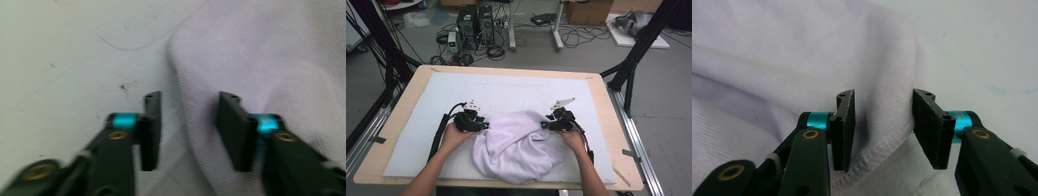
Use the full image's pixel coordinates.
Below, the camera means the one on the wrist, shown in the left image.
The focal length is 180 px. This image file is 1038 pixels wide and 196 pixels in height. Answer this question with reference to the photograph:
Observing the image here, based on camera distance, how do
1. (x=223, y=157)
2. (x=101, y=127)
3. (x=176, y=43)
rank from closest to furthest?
(x=223, y=157), (x=101, y=127), (x=176, y=43)

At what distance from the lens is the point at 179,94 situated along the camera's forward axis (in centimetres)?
12.9

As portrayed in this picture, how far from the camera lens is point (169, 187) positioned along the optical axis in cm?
10.6

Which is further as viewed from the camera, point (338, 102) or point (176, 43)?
point (176, 43)

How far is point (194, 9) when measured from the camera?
17.0cm

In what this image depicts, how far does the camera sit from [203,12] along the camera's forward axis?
16.4cm

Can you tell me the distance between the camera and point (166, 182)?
0.350 ft

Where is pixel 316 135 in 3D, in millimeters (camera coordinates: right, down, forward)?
(73, 19, 89)

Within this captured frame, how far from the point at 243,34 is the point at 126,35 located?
0.10m

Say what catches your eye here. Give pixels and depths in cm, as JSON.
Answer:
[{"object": "mat", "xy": [260, 60], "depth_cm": 12.8}]

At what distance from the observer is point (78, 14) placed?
157mm

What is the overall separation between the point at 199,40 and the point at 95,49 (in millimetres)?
83

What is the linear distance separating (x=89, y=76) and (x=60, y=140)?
4.9 centimetres

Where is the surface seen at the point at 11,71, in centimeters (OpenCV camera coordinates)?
(-11.8, -2.0, 12.9)

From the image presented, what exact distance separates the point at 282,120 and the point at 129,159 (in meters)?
0.07

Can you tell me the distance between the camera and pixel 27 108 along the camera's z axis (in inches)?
4.66

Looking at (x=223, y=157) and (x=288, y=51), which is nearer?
(x=223, y=157)

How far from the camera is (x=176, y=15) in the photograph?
165 mm
